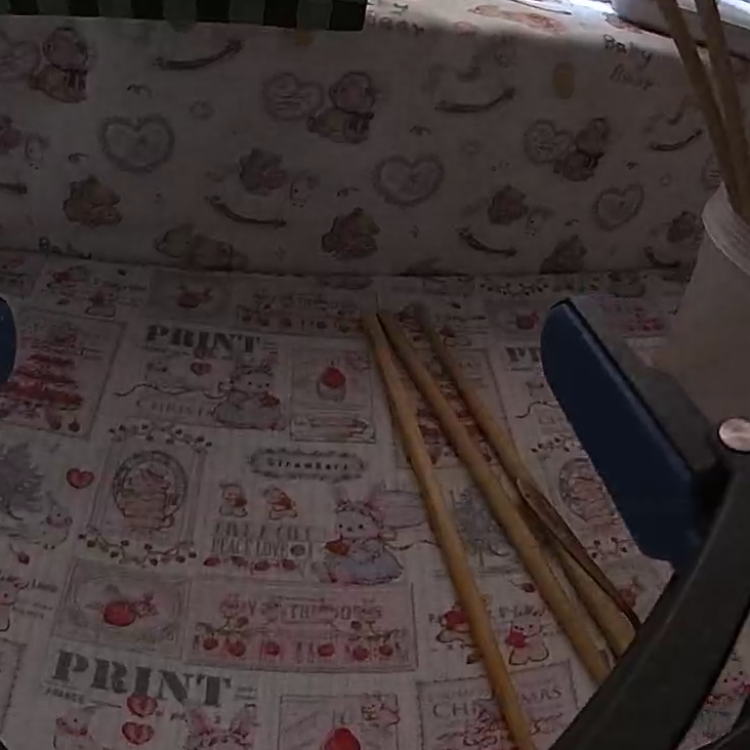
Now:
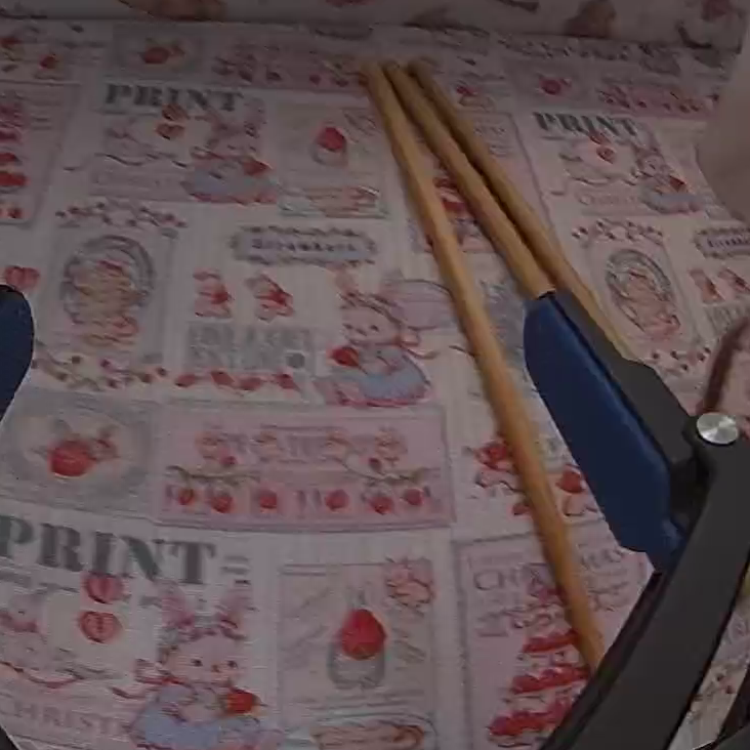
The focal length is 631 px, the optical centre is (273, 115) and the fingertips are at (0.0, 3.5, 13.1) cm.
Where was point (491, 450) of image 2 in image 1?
[450, 616]
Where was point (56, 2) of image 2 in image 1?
[104, 247]
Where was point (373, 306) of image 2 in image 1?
[360, 511]
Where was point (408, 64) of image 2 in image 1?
[400, 310]
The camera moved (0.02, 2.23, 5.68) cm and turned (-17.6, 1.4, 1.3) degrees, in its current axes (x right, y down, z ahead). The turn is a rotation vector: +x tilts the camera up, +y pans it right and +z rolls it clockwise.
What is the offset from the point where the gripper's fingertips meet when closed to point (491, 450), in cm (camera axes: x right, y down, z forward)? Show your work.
In image 1: (450, 616)
Lens distortion: too large to triangulate
Depth ≈ 14.4 cm
Right of the camera ≈ 5.8 cm
Down from the camera ≈ 8.9 cm
From the fingertips = (right, down, depth) - fingertips = (5.8, 8.9, 14.4) - (0.0, 3.5, 13.1) = (5.8, 5.4, 1.3) cm
Would the fingertips close on that exact spot? no
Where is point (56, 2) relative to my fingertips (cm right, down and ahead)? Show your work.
In image 1: (104, 247)
Lens distortion: too large to triangulate
Depth ≈ 26.6 cm
Right of the camera ≈ -9.6 cm
Down from the camera ≈ -5.0 cm
From the fingertips = (right, down, depth) - fingertips = (-9.6, -5.0, 26.6) - (0.0, 3.5, 13.1) = (-9.6, -8.5, 13.5) cm
Would the fingertips close on that exact spot? no
